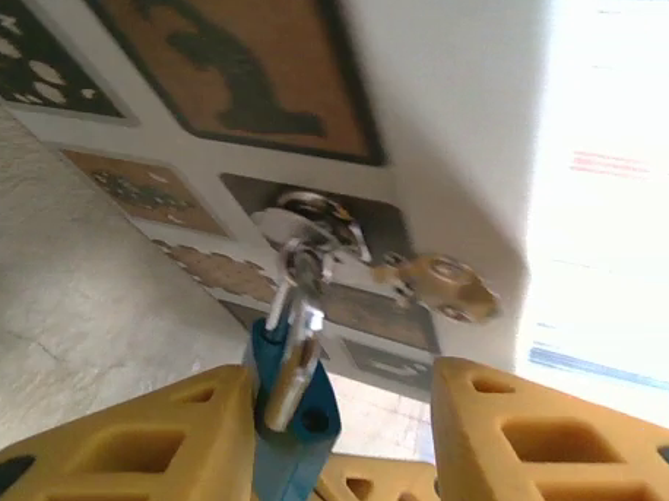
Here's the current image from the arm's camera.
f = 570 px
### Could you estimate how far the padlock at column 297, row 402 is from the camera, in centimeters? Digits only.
8.7

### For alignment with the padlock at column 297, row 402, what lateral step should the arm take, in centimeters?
left by 0.6

